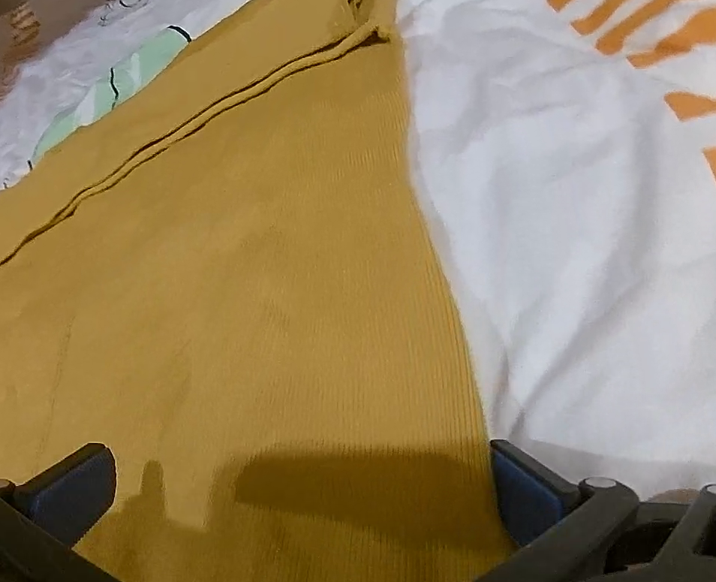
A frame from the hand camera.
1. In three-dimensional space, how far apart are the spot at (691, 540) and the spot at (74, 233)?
35.2cm
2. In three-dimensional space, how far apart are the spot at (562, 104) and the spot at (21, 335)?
29.8cm
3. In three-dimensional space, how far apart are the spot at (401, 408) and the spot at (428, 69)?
16.7cm
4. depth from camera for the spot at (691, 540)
6.6cm
